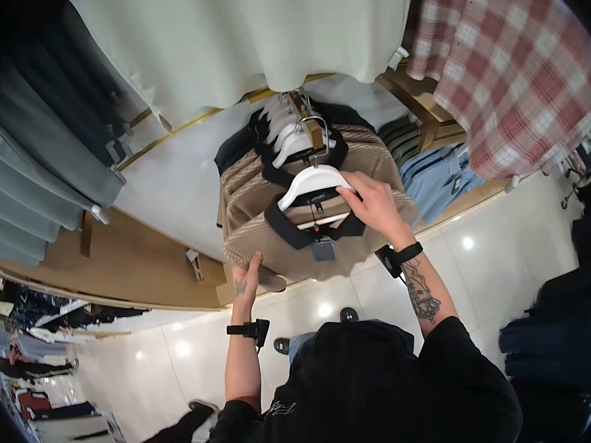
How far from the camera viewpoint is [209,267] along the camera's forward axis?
137.4cm

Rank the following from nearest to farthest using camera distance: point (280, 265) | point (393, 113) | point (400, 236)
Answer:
point (400, 236), point (280, 265), point (393, 113)

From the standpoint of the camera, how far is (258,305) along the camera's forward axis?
4.893 ft

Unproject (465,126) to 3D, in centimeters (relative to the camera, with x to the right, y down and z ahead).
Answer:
(30.7, -17.9, 30.0)

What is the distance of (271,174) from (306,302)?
118.8 centimetres

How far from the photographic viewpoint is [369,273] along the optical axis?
142.6 cm

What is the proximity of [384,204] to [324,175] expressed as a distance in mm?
120

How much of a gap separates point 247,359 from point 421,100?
694 millimetres

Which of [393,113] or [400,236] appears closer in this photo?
[400,236]

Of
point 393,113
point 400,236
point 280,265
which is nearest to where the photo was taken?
point 400,236

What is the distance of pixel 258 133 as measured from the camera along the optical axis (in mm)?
543

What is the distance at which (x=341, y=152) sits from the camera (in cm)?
49.8

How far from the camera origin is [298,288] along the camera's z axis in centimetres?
141.8

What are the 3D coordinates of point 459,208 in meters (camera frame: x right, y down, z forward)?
(1.417, -0.124, 1.584)

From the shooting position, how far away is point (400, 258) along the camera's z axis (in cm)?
39.9

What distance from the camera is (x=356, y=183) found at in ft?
1.323

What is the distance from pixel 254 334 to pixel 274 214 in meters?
0.278

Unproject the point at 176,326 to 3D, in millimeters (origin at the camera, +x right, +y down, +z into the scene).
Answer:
(-961, 829, 1496)

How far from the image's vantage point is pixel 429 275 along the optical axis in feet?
1.170

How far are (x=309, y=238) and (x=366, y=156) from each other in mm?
270

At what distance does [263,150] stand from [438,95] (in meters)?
0.400
